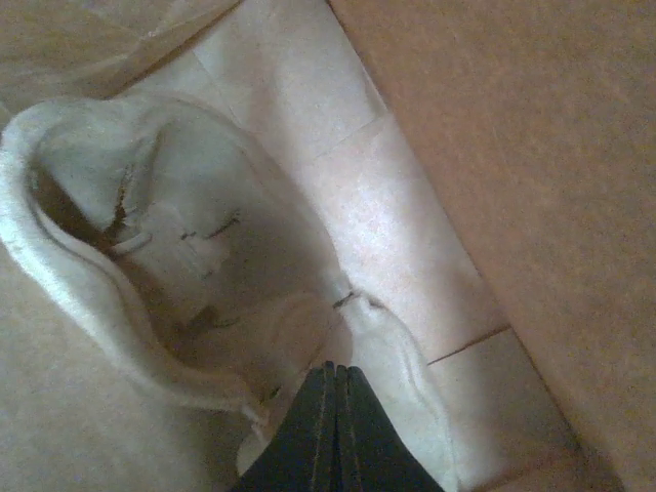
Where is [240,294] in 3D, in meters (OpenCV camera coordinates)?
(-0.030, 0.017, 0.146)

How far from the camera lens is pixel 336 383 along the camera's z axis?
85mm

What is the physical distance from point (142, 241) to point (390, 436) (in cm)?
10.9

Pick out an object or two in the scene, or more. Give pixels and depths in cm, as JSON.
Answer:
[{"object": "takeout coffee", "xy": [196, 227], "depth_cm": 14.3}]

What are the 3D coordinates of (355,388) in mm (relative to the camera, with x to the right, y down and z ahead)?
(6, 28, 80)

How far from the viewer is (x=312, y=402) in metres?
0.07

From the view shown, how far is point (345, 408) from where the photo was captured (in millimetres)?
75

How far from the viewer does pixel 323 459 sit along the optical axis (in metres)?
0.06

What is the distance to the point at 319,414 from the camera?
72mm

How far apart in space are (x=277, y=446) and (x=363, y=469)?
0.044 ft

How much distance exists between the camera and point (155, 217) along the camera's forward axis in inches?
5.48

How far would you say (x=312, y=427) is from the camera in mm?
67

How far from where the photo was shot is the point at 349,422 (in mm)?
69
